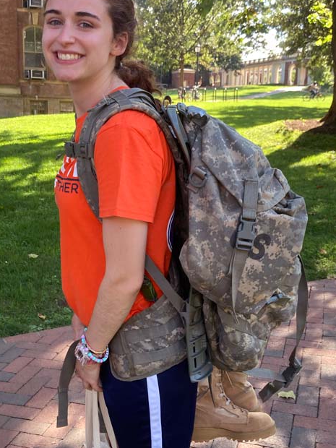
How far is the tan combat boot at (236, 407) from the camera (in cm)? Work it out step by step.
Edge pixels: (194, 422), (274, 422)
Physical size ≈ 27.2 cm
Size in pixels = 274 − 194 = 80 px
Focal length ≈ 620 px
Depth = focal length × physical size / size in pixels = 620 × 27.2 / 80 = 210.8 cm
